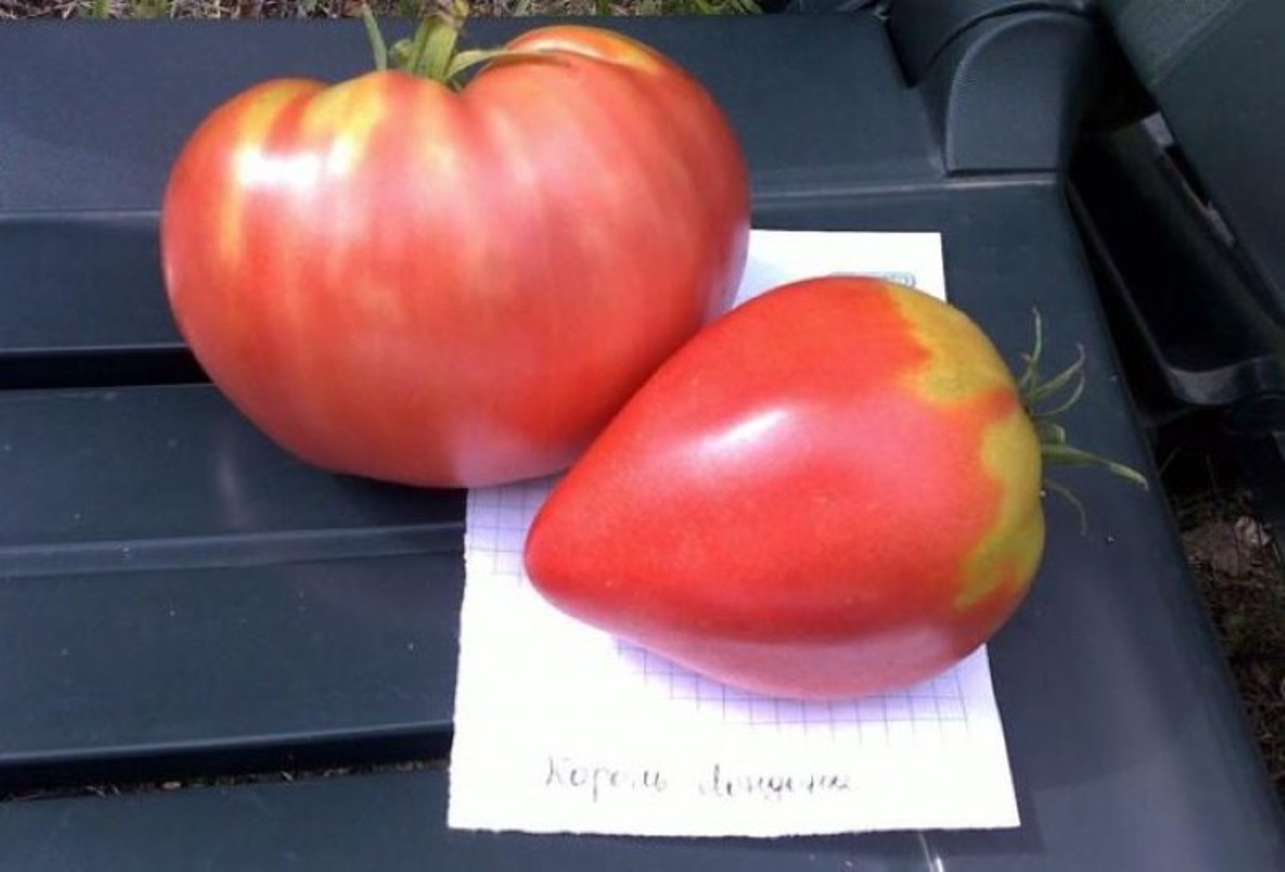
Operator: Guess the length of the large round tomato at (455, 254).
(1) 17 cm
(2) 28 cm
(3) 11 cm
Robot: 3
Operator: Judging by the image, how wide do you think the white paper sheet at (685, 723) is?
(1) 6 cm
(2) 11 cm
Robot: 2
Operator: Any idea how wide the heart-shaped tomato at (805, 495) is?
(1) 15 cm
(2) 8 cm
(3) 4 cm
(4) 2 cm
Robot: 2
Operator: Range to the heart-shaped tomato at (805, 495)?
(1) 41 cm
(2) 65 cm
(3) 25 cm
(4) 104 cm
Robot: 1
